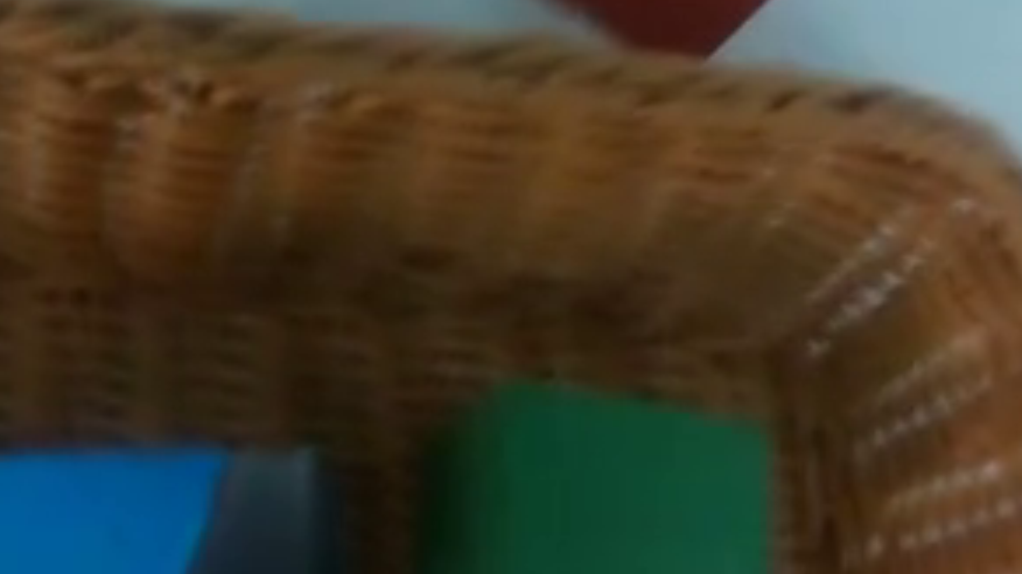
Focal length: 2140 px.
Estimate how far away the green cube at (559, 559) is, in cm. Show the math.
Real span ≈ 5.9 cm
Edges: (425, 552), (771, 570)
Span in pixels = √((771 - 425)² + (570 - 552)²) = 346 px
Depth = focal length × real span / span in pixels = 2140 × 5.9 / 346 = 36.5 cm
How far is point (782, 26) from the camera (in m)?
0.49
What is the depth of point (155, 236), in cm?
41.1
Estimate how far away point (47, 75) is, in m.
0.38
